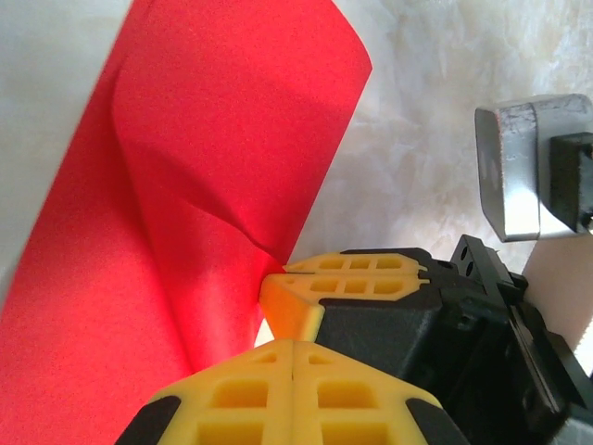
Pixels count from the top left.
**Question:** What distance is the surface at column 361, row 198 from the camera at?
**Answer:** About 0.192 m.

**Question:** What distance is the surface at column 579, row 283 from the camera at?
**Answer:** About 0.105 m.

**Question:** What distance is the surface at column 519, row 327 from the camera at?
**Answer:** About 0.117 m.

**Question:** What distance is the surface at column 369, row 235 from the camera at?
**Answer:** About 0.204 m.

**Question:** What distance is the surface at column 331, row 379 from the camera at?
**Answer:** About 0.071 m.

